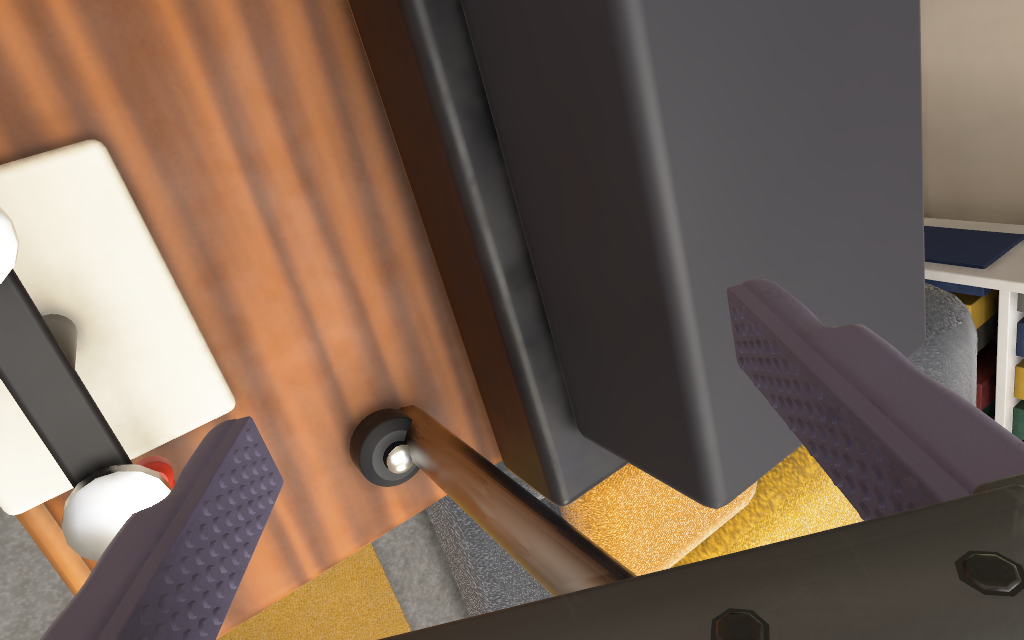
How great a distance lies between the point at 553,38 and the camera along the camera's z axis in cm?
27.5

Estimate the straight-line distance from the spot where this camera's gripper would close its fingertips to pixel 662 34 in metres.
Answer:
0.168

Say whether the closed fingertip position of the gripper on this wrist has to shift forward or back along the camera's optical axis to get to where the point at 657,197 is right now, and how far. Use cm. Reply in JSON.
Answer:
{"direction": "forward", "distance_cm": 11.7}

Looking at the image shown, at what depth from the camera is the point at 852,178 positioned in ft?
1.086

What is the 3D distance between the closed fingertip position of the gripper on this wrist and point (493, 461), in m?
0.362

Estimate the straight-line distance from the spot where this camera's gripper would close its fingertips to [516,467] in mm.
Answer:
334

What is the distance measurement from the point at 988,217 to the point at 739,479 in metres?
2.369

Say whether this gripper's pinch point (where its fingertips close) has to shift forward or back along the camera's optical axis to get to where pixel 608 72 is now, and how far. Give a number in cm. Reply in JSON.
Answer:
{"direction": "forward", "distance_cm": 10.5}

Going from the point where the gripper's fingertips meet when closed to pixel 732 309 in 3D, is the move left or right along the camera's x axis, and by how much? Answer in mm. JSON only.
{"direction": "right", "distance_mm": 52}

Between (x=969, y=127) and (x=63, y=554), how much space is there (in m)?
2.539

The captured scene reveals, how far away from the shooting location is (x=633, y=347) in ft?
1.070

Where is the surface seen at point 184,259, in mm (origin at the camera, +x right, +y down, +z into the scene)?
(-179, -33, 358)

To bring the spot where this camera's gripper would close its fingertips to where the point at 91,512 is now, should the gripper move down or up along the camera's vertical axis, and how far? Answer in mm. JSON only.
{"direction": "down", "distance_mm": 60}

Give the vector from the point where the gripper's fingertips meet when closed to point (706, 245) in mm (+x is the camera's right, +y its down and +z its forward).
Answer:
(89, -48, 133)

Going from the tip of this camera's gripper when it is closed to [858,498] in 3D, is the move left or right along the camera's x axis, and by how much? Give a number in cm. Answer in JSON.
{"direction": "right", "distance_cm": 5.8}

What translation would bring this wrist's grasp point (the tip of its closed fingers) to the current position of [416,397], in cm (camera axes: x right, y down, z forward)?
(-6.2, 3.8, 30.1)

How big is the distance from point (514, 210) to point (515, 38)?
0.098 meters

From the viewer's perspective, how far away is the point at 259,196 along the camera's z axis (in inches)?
14.64

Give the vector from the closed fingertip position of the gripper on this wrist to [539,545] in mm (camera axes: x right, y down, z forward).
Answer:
(17, 87, 147)

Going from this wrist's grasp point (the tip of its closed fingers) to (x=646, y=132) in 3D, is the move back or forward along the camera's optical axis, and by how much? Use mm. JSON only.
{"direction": "forward", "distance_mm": 106}
